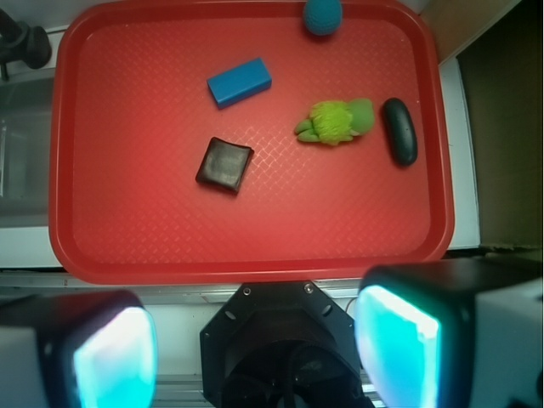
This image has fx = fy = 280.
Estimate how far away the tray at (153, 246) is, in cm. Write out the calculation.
Physical span: about 41.2 cm
Edges: (52, 142), (446, 142)
Span in the image = 446 - 52 = 394 px
Depth = focal length * physical span / span in the image = 280 * 41.2 / 394 = 29.3 cm
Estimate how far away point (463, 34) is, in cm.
25.7
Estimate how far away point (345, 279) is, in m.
0.284
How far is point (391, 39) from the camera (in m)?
0.308
